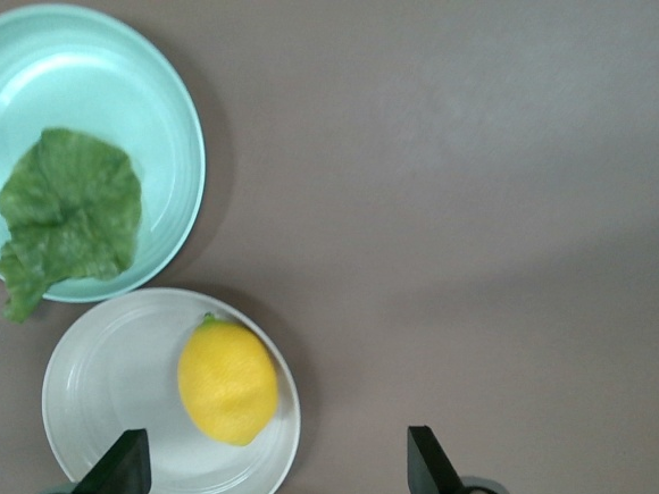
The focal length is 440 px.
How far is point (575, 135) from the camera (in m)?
0.302
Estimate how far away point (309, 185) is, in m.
0.319
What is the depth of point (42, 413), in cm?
32.9
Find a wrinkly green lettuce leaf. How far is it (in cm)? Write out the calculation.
Pixel: (69, 199)
Edges: (6, 224), (137, 227)
Size in pixels = sqrt((137 - 6)**2 + (227 - 224)**2) = 131 px
Physical size ~ 9.8 cm
Depth = focal length * physical size / size in pixels = 440 * 9.8 / 131 = 32.9 cm
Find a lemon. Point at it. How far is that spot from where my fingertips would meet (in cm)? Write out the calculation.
Where the fingertips would meet: pixel (279, 434), depth ~ 16.4 cm
Lemon: pixel (226, 371), depth ~ 28.2 cm
Ahead = object depth - fingertip depth = 28.2 - 16.4 = 11.8 cm
Right of the fingertips ~ -4.2 cm
Down from the fingertips ~ 0.3 cm
Distance = sqrt(ahead**2 + right**2 + down**2) = sqrt(11.8**2 + (-4.2)**2 + 0.3**2) = 12.5 cm
